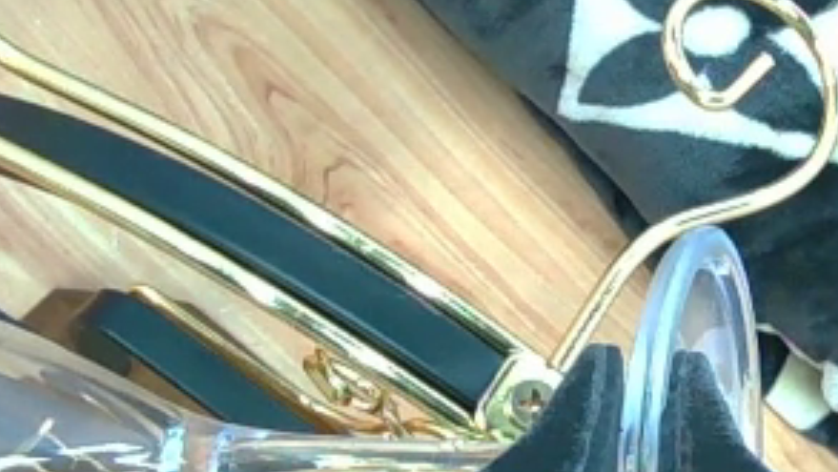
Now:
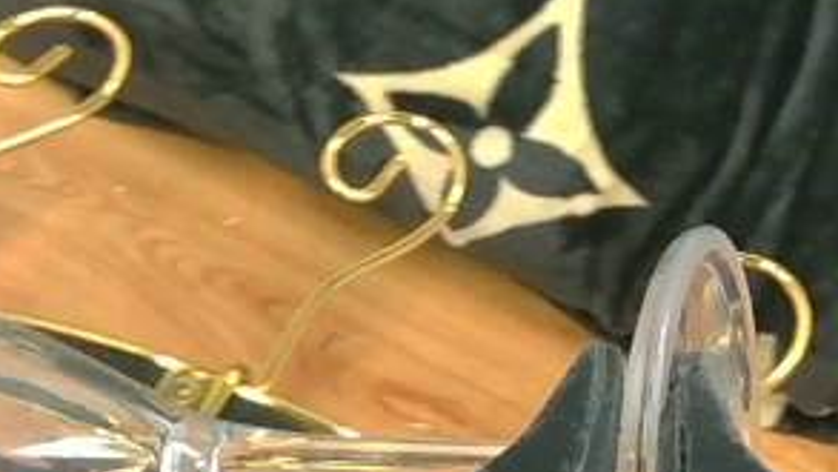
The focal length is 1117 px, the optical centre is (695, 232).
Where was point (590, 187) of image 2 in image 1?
[816, 129]
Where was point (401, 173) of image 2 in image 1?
[561, 11]
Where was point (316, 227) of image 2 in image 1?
[351, 8]
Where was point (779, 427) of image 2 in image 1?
[810, 433]
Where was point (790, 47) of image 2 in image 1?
out of view
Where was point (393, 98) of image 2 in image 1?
out of view
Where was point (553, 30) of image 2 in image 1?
out of view
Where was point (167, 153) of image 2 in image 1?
out of view
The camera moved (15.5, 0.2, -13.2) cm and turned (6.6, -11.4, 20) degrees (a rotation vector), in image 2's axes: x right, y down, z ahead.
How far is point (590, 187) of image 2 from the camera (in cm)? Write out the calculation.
Same point in image 1: (816, 129)
Lens distortion: small
Corrected for the turn = (816, 129) rotated by (-6.6, 11.4, -20) degrees = (1021, 179)
Parallax in x = 1021 - 590 = 431 px
Pixels from centre = 1021 - 695 = 326 px
Depth = (focal length * move right - pixels from centre * move ahead) / parallax = (1117 * 15.5 - 326 * (-13.2)) / 431 = (17313.5 - (-4303.2)) / 431 = 21616.7 / 431 = 50.2 cm
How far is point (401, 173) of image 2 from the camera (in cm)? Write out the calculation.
Same point in image 1: (561, 11)
Lens distortion: small
Corrected for the turn = (561, 11) rotated by (-6.6, 11.4, -20) degrees = (736, 161)
Parallax in x = 736 - 401 = 335 px
Pixels from centre = 736 - 695 = 41 px
Depth = (focal length * move right - pixels from centre * move ahead) / parallax = (1117 * 15.5 - 41 * (-13.2)) / 335 = (17313.5 - (-541.2)) / 335 = 17854.7 / 335 = 53.3 cm
